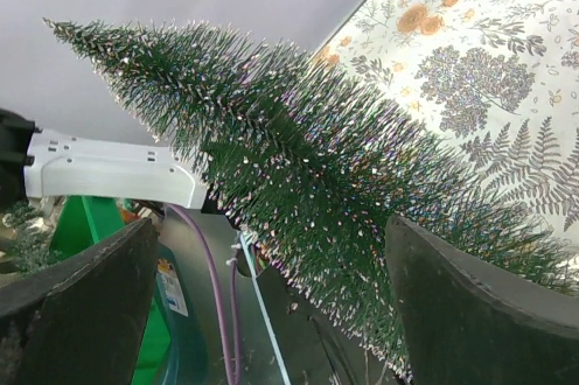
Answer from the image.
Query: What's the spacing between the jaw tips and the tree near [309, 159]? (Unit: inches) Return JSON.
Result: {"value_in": 2.3}
